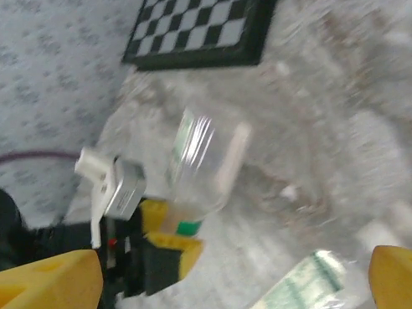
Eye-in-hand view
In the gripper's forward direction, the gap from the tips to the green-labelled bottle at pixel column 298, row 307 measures 0.133m.
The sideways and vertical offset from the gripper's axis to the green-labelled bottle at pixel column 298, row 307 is 0.060m to the right and 0.192m down.
